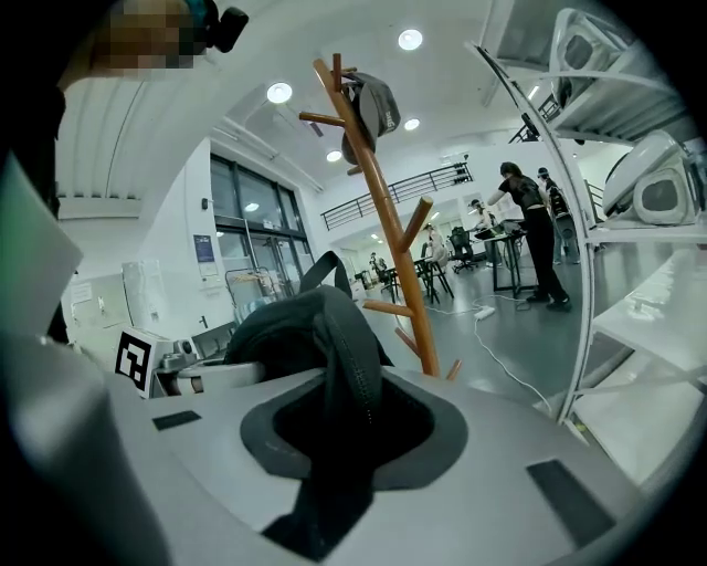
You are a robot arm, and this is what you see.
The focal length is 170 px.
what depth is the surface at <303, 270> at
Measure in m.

4.91

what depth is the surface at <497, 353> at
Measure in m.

0.93

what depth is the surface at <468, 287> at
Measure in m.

2.45

